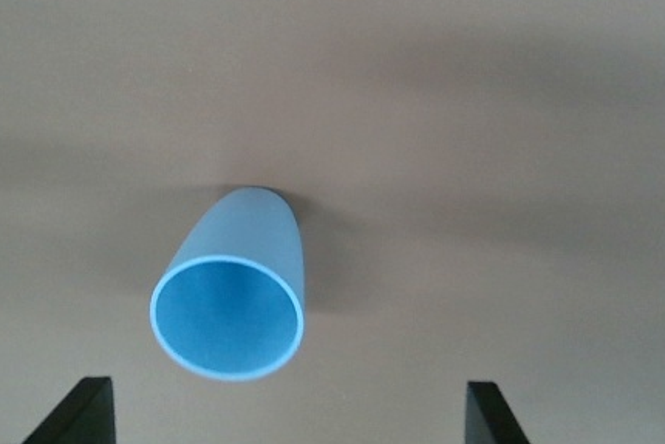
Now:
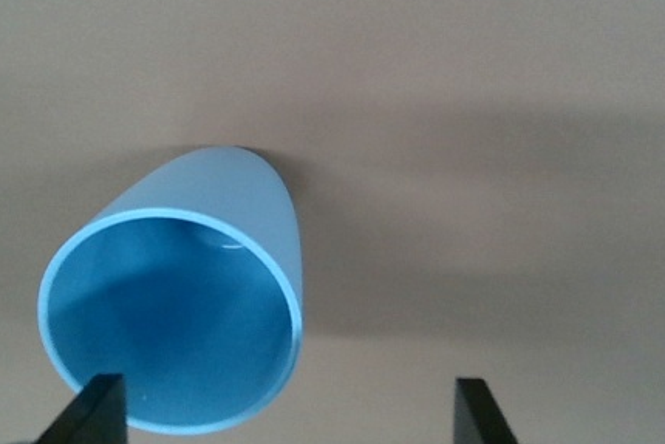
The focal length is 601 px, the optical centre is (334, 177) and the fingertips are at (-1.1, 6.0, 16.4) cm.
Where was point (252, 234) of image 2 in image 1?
[278, 271]
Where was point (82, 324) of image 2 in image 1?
[170, 321]
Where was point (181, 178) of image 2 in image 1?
[225, 224]
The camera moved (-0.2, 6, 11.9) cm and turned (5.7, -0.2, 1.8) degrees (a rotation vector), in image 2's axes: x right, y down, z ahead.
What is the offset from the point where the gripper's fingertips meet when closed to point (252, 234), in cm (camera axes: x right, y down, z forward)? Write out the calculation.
Match in image 1: (278, 271)
Lens distortion: small
With the camera's turn undone = (278, 271) rotated by (-5.7, 0.2, -1.8) degrees = (283, 335)
Parallax in y = 335 - 234 = 101 px
Pixels from centre = 335 - 177 = 158 px
Depth = (focal length * move down - pixels from centre * move ahead) / parallax = (601 * 6 - 158 * 11.9) / 101 = (3606 - 1880.2) / 101 = 1725.8 / 101 = 17.1 cm
Right of the camera = (x - centre x) * depth / focal length = (252 - 334) * 17.1 / 601 = -2.3 cm
Down from the camera = (y - centre y) * depth / focal length = (234 - 177) * 17.1 / 601 = 1.6 cm
Offset = (right, down, depth) - fingertips = (-2.3, 1.6, 17.1) - (-1.1, 6.0, 16.4) = (-1.2, -4.4, 0.7) cm
Is that point where the fingertips would close? no
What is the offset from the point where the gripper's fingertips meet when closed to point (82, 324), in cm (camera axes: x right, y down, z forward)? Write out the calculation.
Match in image 1: (170, 321)
Lens distortion: small
With the camera's turn undone = (170, 321) rotated by (-5.7, 0.2, -1.8) degrees = (173, 391)
Parallax in x = 173 - 82 = 91 px
Pixels from centre = 173 - 334 = -161 px
Depth = (focal length * move right - pixels from centre * move ahead) / parallax = (601 * (-0.2) - (-161) * 11.9) / 91 = (-120.2 - (-1915.9)) / 91 = 1795.7 / 91 = 19.7 cm
Right of the camera = (x - centre x) * depth / focal length = (82 - 334) * 19.7 / 601 = -8.3 cm
Down from the camera = (y - centre y) * depth / focal length = (324 - 177) * 19.7 / 601 = 4.8 cm
Offset = (right, down, depth) - fingertips = (-8.3, 4.8, 19.7) - (-1.1, 6.0, 16.4) = (-7.2, -1.2, 3.3) cm
Is that point where the fingertips would close? no
